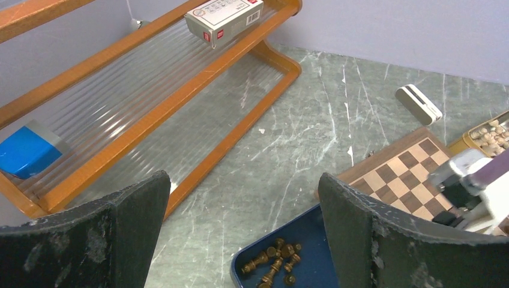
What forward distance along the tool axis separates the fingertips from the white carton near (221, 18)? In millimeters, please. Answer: Approximately 293 mm.
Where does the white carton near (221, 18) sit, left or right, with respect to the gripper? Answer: The answer is left.
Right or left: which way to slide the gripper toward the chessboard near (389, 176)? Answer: Right!
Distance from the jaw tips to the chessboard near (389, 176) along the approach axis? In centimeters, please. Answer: 16.9 cm more.
